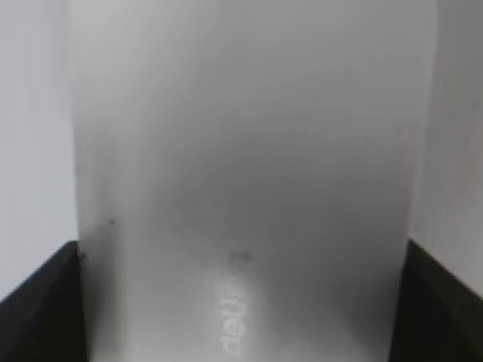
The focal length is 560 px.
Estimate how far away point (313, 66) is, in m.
0.09
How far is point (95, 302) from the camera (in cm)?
10.8
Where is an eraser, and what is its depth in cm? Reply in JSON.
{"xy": [250, 110], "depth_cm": 9.3}
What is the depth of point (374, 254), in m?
0.10
